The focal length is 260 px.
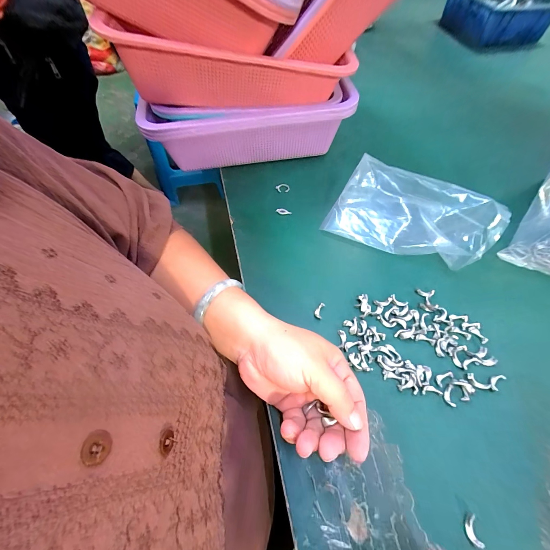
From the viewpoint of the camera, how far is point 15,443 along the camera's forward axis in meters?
0.12

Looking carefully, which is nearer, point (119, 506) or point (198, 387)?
point (119, 506)

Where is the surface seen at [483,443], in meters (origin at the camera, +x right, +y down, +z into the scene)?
(0.178, 0.144, 0.222)

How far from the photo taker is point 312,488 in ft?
0.68

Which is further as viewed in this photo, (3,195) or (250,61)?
(250,61)

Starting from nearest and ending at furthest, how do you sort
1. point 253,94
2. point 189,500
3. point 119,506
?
point 119,506 → point 189,500 → point 253,94

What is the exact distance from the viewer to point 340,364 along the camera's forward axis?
0.698 feet

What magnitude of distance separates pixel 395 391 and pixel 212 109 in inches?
15.48

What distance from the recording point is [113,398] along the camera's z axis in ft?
0.47

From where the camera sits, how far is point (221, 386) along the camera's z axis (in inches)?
8.29

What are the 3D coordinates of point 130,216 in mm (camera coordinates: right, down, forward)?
(-136, -55, 245)

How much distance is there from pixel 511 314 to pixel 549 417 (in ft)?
0.33

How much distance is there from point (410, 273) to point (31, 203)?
0.34m

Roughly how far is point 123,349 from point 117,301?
0.100 ft

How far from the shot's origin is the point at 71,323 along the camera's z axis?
0.458ft

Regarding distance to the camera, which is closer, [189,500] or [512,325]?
[189,500]

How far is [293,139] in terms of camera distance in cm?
39.1

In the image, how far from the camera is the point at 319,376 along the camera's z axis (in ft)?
0.61

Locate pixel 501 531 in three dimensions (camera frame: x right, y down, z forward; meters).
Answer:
(0.169, 0.191, 0.194)

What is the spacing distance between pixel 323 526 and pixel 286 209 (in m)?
0.33

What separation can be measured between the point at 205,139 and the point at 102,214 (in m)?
0.19

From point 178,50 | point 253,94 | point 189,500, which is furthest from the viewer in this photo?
point 253,94

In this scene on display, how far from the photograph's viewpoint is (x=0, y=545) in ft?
0.33
